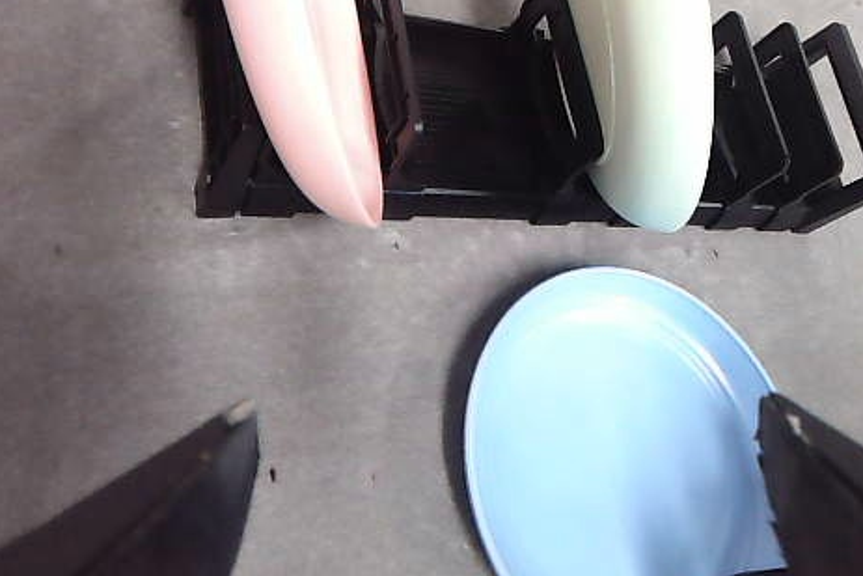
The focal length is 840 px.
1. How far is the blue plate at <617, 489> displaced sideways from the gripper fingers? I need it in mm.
It comes to 52 millimetres to the right.
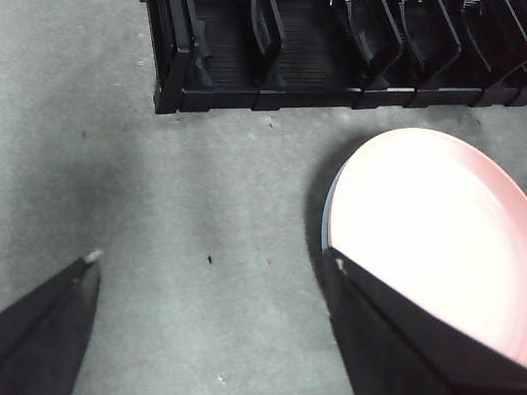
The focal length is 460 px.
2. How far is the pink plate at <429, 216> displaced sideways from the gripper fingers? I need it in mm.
It comes to 175 millimetres to the right.
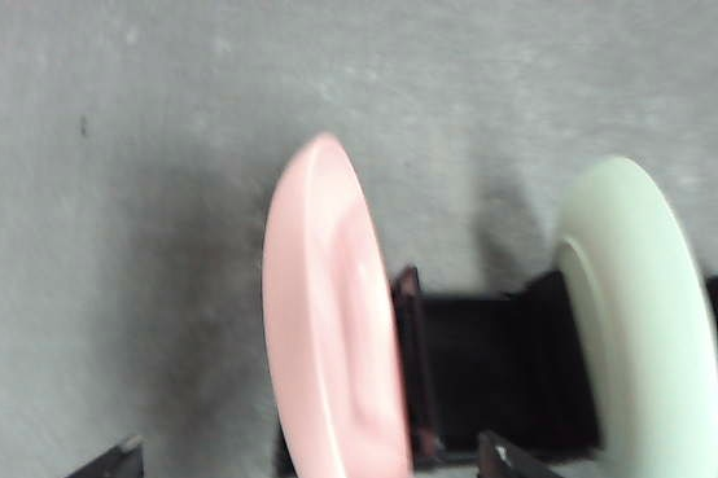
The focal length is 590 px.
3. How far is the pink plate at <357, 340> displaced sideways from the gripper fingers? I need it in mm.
It comes to 25 millimetres to the right.
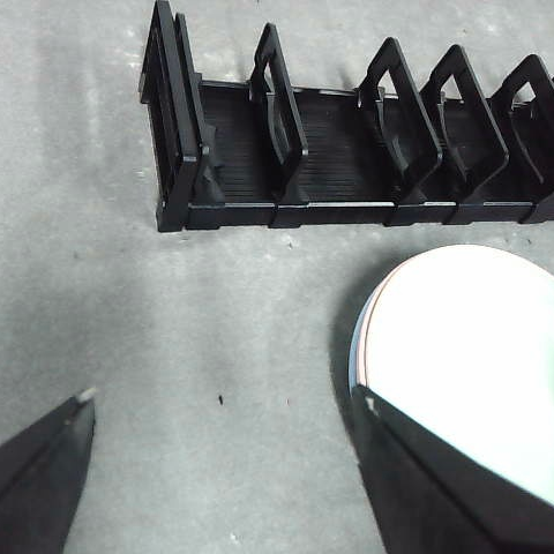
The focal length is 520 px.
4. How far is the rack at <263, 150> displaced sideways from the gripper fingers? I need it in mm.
It comes to 28 millimetres to the right.
